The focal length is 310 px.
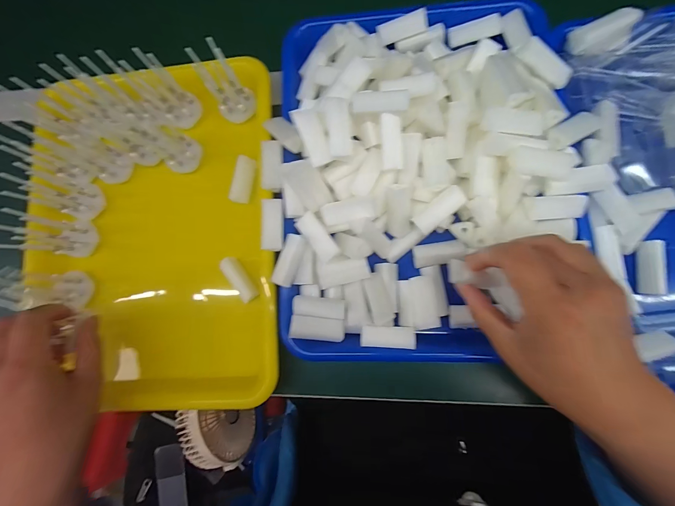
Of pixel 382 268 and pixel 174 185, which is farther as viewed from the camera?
pixel 174 185

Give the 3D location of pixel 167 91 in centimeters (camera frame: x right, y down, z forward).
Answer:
(-16.8, -16.0, 30.3)

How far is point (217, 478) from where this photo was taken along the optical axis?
579mm

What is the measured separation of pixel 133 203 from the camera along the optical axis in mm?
340

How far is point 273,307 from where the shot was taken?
279 millimetres

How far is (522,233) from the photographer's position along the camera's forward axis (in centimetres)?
24.8

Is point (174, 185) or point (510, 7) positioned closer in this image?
point (510, 7)

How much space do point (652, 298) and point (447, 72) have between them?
10.44 inches

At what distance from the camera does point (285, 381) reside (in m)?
0.313

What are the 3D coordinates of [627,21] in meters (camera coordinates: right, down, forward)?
(0.239, -0.191, 0.254)

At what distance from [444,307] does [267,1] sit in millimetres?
481

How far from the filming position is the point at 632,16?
0.251m

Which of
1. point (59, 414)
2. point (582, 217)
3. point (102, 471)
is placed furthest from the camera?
point (102, 471)

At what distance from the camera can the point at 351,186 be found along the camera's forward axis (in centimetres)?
28.0

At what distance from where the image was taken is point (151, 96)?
0.975 feet

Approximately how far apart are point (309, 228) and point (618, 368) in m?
0.224

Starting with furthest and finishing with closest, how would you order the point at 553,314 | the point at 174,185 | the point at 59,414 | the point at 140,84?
the point at 174,185, the point at 140,84, the point at 59,414, the point at 553,314

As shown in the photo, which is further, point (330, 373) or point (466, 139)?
point (330, 373)

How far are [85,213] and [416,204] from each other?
33.2cm

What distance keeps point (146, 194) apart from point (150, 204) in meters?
0.013

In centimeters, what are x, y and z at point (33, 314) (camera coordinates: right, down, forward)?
(-22.2, 4.5, 22.5)

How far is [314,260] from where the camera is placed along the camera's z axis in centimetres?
28.0

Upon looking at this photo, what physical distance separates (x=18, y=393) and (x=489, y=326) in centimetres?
31.7
